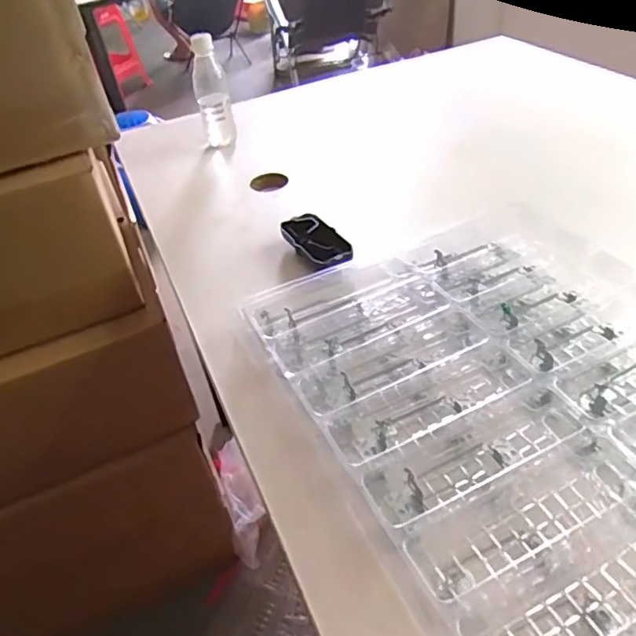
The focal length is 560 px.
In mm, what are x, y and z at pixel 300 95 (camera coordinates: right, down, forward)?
(-32, -409, 1023)

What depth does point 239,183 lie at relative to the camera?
845 millimetres

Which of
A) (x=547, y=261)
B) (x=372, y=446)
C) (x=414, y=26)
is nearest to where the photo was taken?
(x=372, y=446)

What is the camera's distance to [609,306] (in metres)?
0.498

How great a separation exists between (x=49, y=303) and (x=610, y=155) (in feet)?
2.739

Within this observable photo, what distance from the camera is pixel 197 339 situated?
1.897ft

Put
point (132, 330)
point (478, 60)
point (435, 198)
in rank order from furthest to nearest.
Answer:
point (478, 60) > point (435, 198) > point (132, 330)

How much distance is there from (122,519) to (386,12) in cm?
216.1

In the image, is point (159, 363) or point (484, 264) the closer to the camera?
point (484, 264)

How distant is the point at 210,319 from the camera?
596mm

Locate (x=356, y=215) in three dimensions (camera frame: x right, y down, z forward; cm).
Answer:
(5.4, -14.4, 78.4)

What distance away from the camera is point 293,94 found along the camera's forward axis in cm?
102.7

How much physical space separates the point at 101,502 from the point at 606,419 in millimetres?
836

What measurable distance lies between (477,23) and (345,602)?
2476 millimetres

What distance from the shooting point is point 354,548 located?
1.322 ft

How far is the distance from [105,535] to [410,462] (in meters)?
0.811

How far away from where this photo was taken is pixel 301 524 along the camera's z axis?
0.425 metres

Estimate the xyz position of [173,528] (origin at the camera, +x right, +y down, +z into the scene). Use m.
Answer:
(-0.264, 0.384, 1.014)

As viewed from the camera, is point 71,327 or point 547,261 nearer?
point 547,261

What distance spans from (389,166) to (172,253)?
0.397m

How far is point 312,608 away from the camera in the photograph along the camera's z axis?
37.6 cm

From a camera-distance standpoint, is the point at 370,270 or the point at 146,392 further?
the point at 146,392

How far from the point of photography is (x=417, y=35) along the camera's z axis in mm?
2355
